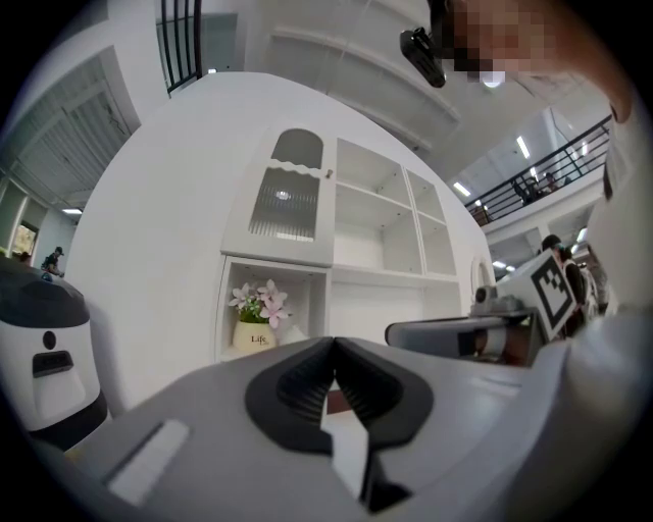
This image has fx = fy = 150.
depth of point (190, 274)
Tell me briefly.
0.475 m from the camera.

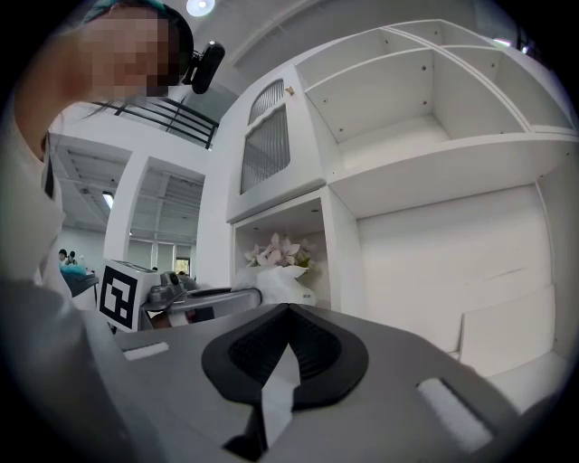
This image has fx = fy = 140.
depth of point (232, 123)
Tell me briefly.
1.319 m from the camera.

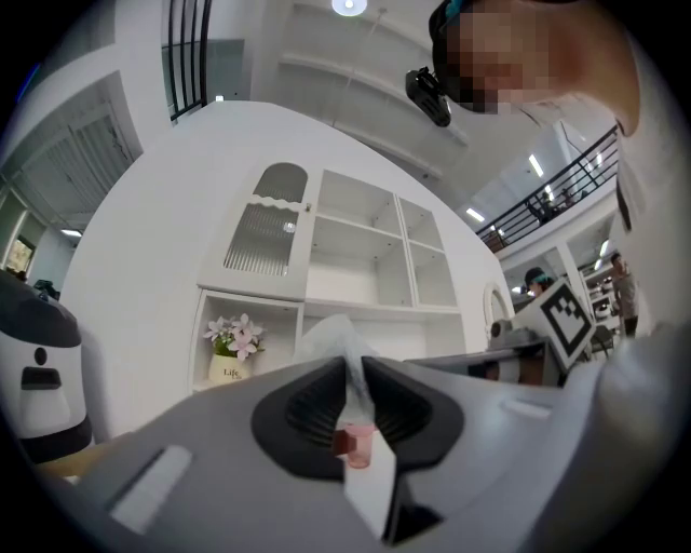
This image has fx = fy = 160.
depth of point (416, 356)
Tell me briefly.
0.766 m from the camera.

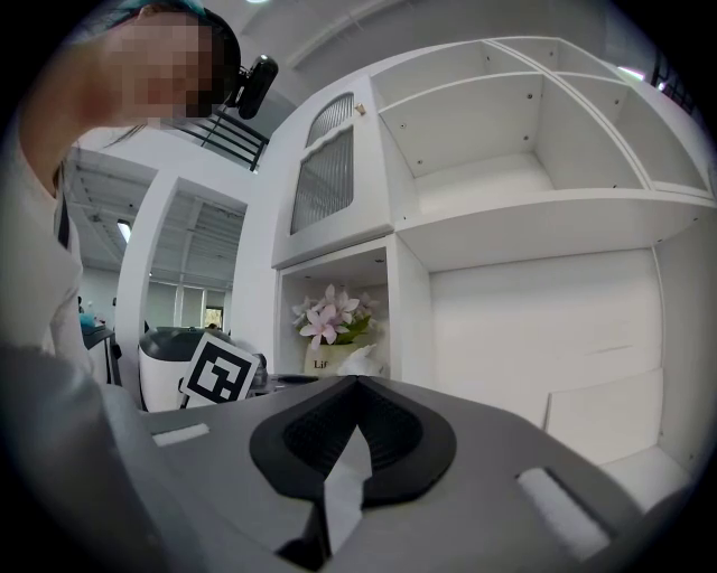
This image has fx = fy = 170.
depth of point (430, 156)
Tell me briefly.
0.384 m from the camera.

